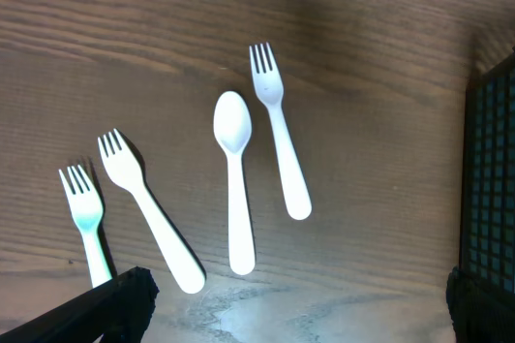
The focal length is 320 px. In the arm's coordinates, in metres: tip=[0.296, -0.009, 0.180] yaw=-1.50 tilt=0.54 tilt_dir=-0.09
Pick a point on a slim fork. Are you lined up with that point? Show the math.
Slim fork: at (83, 198)
Going straight down, the gripper lands at: (276, 227)
Offset right in the image ≈ -0.166 m
Offset up in the image ≈ 0.024 m
Image right, in the arm's axes = (cos(yaw), sin(yaw)) = (cos(-1.50), sin(-1.50)) = (0.071, -0.997)
Image up, in the arm's axes = (-sin(yaw), cos(yaw)) = (0.997, 0.071)
Move = offset right × image right + offset up × image up = -0.166 × (0.071, -0.997) + 0.024 × (0.997, 0.071) = (0.012, 0.167) m
Target = tip + move = (0.296, -0.009) + (0.012, 0.167) = (0.308, 0.158) m
Distance to move = √(0.012² + 0.167²) = 0.167 m
Lined up (within 0.02 m)? 0.167 ≥ 0.02, so no
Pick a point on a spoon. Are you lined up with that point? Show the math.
Spoon: at (231, 115)
Going straight down, the gripper lands at: (276, 227)
Offset right in the image ≈ -0.041 m
Offset up in the image ≈ 0.098 m
Image right, in the arm's axes = (cos(yaw), sin(yaw)) = (cos(-1.50), sin(-1.50)) = (0.071, -0.997)
Image up, in the arm's axes = (-sin(yaw), cos(yaw)) = (0.997, 0.071)
Move = offset right × image right + offset up × image up = -0.041 × (0.071, -0.997) + 0.098 × (0.997, 0.071) = (0.095, 0.048) m
Target = tip + move = (0.296, -0.009) + (0.095, 0.048) = (0.391, 0.039) m
Distance to move = √(0.095² + 0.048²) = 0.106 m
Lined up (within 0.02 m)? 0.106 ≥ 0.02, so no
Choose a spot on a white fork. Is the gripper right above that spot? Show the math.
White fork: at (122, 165)
Going straight down, the gripper lands at: (276, 227)
Offset right in the image ≈ -0.134 m
Offset up in the image ≈ 0.053 m
Image right, in the arm's axes = (cos(yaw), sin(yaw)) = (cos(-1.50), sin(-1.50)) = (0.071, -0.997)
Image up, in the arm's axes = (-sin(yaw), cos(yaw)) = (0.997, 0.071)
Move = offset right × image right + offset up × image up = -0.134 × (0.071, -0.997) + 0.053 × (0.997, 0.071) = (0.043, 0.137) m
Target = tip + move = (0.296, -0.009) + (0.043, 0.137) = (0.339, 0.128) m
Distance to move = √(0.043² + 0.137²) = 0.144 m
Lined up (within 0.02 m)? 0.144 ≥ 0.02, so no
